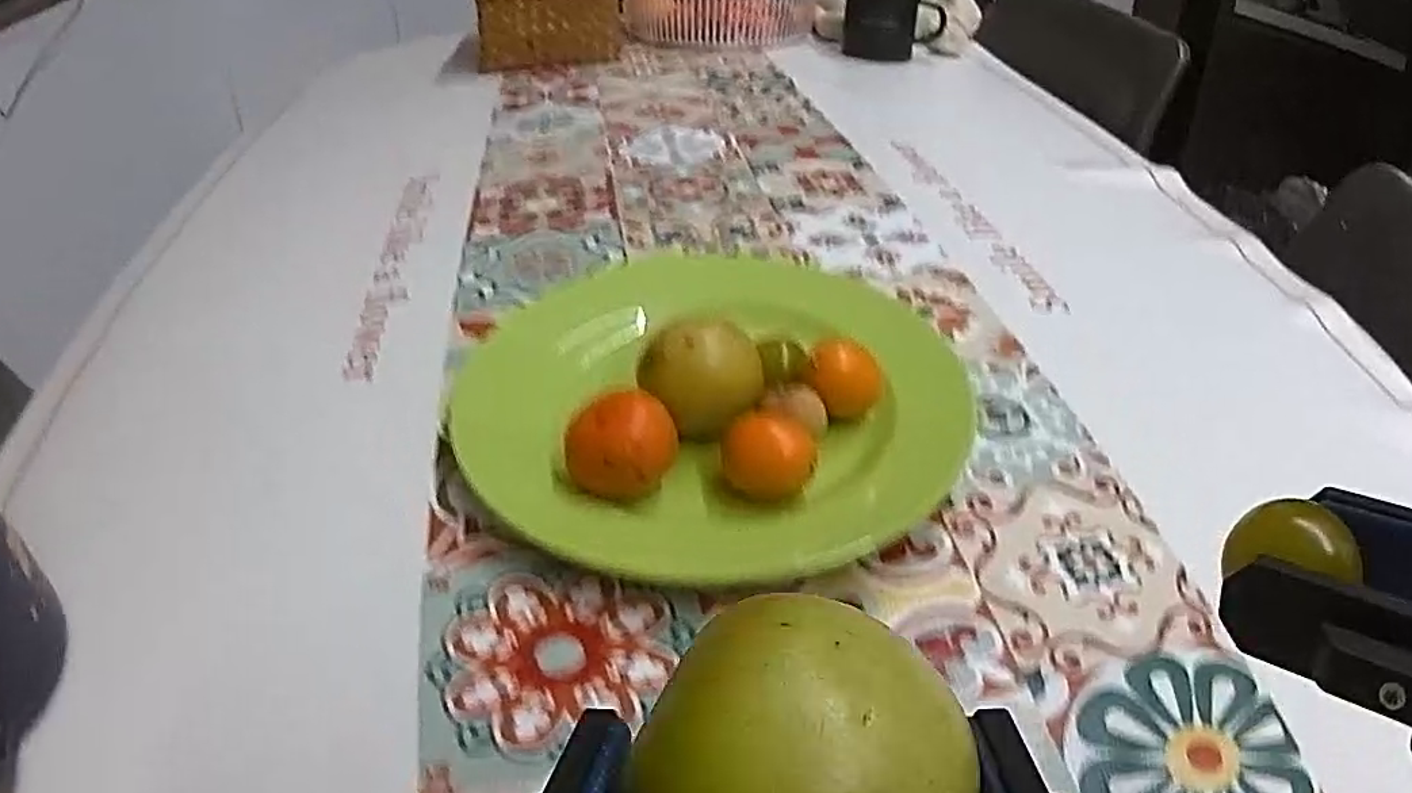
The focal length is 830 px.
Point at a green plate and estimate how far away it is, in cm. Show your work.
Position in the image: (558, 351)
Edge pixels: (447, 420), (974, 420)
Span in pixels = 974 − 447 = 527 px
True span ≈ 21.5 cm
Distance = focal length × true span / span in pixels = 830 × 21.5 / 527 = 33.9 cm
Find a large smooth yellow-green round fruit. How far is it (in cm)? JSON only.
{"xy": [799, 784], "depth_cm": 9.1}
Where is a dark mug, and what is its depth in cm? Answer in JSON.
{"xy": [881, 3], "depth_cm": 80.0}
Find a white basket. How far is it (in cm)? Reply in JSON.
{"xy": [670, 3], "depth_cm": 80.5}
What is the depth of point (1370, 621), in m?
0.11
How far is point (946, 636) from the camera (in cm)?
28.2
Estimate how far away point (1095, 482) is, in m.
0.35
